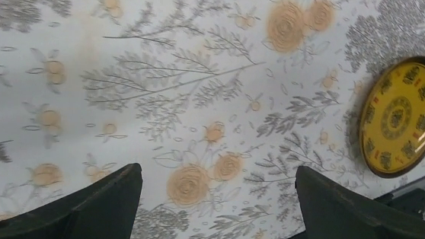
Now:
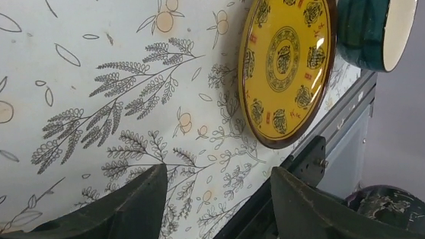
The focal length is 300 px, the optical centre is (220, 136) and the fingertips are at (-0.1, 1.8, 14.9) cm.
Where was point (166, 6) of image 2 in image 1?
[330, 74]
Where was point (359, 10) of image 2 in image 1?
out of view
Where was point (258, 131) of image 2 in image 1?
[368, 159]
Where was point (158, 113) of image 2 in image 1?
[311, 128]
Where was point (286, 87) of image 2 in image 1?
[395, 138]
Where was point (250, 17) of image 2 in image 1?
[376, 87]
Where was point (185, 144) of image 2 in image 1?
[320, 151]
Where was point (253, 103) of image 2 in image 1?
[368, 140]
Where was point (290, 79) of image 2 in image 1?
[400, 133]
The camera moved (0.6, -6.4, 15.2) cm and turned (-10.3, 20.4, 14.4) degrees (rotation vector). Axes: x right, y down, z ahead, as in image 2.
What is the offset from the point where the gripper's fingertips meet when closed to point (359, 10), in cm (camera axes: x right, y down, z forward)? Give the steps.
Match in image 1: out of view, so can't triangulate
Depth ~ 26.4 cm
Right of the camera ~ 12.4 cm
Down from the camera ~ -11.3 cm
From the fingertips = (right, down, depth) - fingertips = (12.4, -11.3, 26.4) - (-0.1, 1.8, 14.9) = (12.5, -13.1, 11.5) cm
Between the fingers? no
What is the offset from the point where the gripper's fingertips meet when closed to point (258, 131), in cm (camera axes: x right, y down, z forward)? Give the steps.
Match in image 1: (368, 159)
Lens distortion: small
Corrected for the turn = (368, 159) rotated by (10.3, -20.4, -14.4) degrees = (247, 84)
Disparity in y = 84 - 131 = -47 px
Pixels from centre = 84 - 136 = -52 px
Depth = (focal length * move down - pixels from centre * move ahead) / disparity = (300 * (-6.4) - (-52) * 15.2) / (-47) = (-1920 - (-790.4)) / (-47) = -1129.6 / (-47) = 24.0 cm
Right of the camera = (x - centre x) * depth / focal length = (258 - 220) * 24.0 / 300 = 3.0 cm
Down from the camera = (y - centre y) * depth / focal length = (131 - 136) * 24.0 / 300 = -0.4 cm
From the fingertips = (right, down, depth) - fingertips = (3.0, -0.4, 24.0) - (-0.1, 1.8, 14.9) = (3.1, -2.2, 9.1) cm
Between the fingers? no
